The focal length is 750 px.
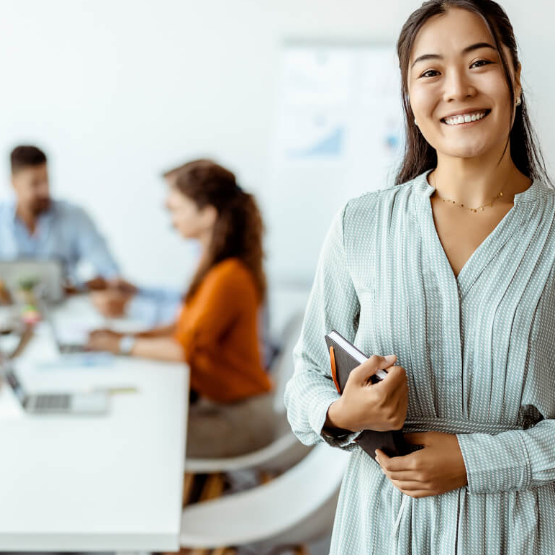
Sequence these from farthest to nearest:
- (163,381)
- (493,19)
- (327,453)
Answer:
(163,381) → (327,453) → (493,19)

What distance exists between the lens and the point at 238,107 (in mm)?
3886

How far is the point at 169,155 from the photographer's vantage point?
395 centimetres

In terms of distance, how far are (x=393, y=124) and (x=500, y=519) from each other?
2.64 meters

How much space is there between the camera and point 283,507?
197cm

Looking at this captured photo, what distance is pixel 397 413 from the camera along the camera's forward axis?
990 mm

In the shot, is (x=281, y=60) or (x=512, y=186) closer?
(x=512, y=186)

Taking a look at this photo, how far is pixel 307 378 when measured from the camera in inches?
46.0

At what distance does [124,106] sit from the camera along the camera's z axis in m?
3.86

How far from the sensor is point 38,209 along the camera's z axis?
3.73 m

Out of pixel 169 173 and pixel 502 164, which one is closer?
pixel 502 164

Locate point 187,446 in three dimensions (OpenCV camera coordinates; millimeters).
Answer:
(-290, 545, 2406)

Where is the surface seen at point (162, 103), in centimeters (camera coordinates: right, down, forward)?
(-59, -89, 387)

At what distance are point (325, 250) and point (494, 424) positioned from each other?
14.3 inches

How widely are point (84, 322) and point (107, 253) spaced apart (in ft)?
2.32

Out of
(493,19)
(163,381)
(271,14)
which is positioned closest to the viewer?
(493,19)

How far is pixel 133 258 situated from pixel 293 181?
36.8 inches

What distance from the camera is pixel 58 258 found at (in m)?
3.67

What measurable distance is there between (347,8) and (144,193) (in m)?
1.38

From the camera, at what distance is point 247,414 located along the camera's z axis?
2529 mm

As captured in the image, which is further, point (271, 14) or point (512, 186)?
point (271, 14)

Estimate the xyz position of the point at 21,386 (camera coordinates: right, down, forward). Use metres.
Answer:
(-0.73, 0.31, 2.15)

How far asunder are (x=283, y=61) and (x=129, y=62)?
778mm
